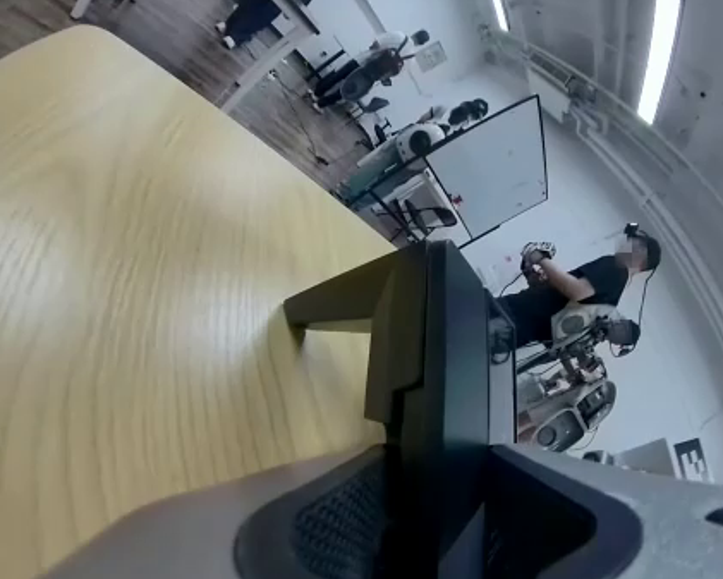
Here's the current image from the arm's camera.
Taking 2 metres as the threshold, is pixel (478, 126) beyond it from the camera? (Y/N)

N

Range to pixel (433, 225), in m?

2.94

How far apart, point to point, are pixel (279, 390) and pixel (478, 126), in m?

1.90

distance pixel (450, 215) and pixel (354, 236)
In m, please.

2.77

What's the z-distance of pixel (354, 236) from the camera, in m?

0.30

